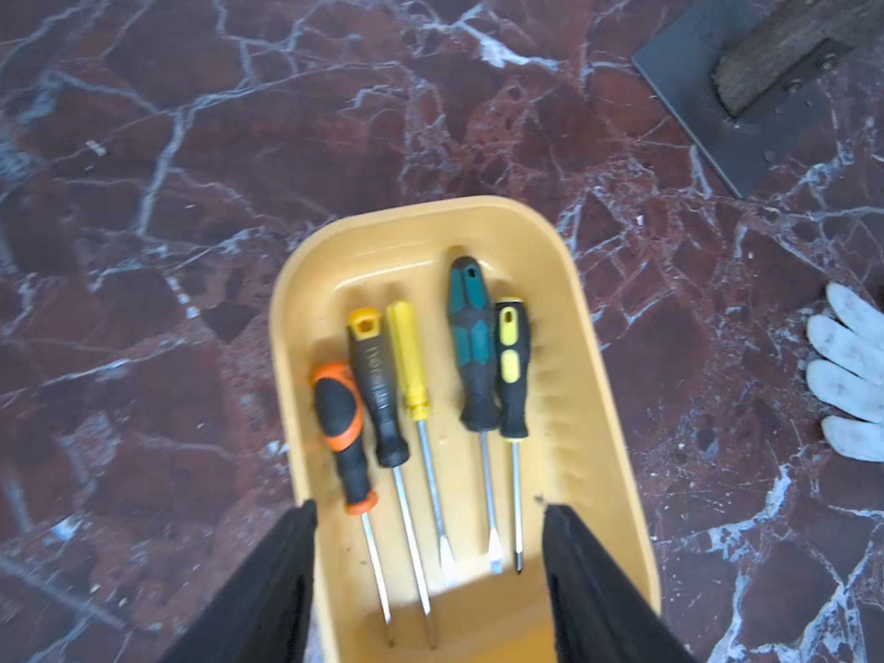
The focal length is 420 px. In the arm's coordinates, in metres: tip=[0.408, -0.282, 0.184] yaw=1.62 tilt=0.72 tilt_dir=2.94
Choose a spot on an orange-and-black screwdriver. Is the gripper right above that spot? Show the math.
Orange-and-black screwdriver: at (335, 392)
Going straight down, the gripper lands at: (369, 444)
Error right in the picture ~ -0.021 m
Error up in the picture ~ 0.028 m
Picture right, in the arm's axes = (cos(yaw), sin(yaw)) = (cos(1.62), sin(1.62)) = (-0.049, 0.999)
Picture up, in the arm's axes = (-sin(yaw), cos(yaw)) = (-0.999, -0.049)
Move = error right * picture right + error up * picture up = -0.021 * (-0.049, 0.999) + 0.028 * (-0.999, -0.049) = (-0.027, -0.022) m
Target = tip + move = (0.408, -0.282) + (-0.027, -0.022) = (0.381, -0.304) m
Distance to move = sqrt((-0.027)**2 + (-0.022)**2) = 0.035 m
Lined up (within 0.02 m)? 0.035 >= 0.02, so no
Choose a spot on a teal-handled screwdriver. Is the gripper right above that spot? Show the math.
Teal-handled screwdriver: at (469, 303)
Going straight down, the gripper lands at: (369, 444)
Error right in the picture ~ 0.057 m
Error up in the picture ~ 0.077 m
Picture right, in the arm's axes = (cos(yaw), sin(yaw)) = (cos(1.62), sin(1.62)) = (-0.049, 0.999)
Picture up, in the arm's axes = (-sin(yaw), cos(yaw)) = (-0.999, -0.049)
Move = error right * picture right + error up * picture up = 0.057 * (-0.049, 0.999) + 0.077 * (-0.999, -0.049) = (-0.080, 0.053) m
Target = tip + move = (0.408, -0.282) + (-0.080, 0.053) = (0.328, -0.229) m
Distance to move = sqrt((-0.080)**2 + 0.053**2) = 0.096 m
Lined up (within 0.02 m)? 0.096 >= 0.02, so no
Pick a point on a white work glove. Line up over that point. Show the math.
White work glove: at (882, 392)
Going straight down, the gripper lands at: (369, 444)
Error right in the picture ~ 0.411 m
Error up in the picture ~ 0.027 m
Picture right, in the arm's axes = (cos(yaw), sin(yaw)) = (cos(1.62), sin(1.62)) = (-0.049, 0.999)
Picture up, in the arm's axes = (-sin(yaw), cos(yaw)) = (-0.999, -0.049)
Move = error right * picture right + error up * picture up = 0.411 * (-0.049, 0.999) + 0.027 * (-0.999, -0.049) = (-0.047, 0.409) m
Target = tip + move = (0.408, -0.282) + (-0.047, 0.409) = (0.361, 0.127) m
Distance to move = sqrt((-0.047)**2 + 0.409**2) = 0.412 m
Lined up before moving (within 0.02 m)? 0.412 >= 0.02, so no
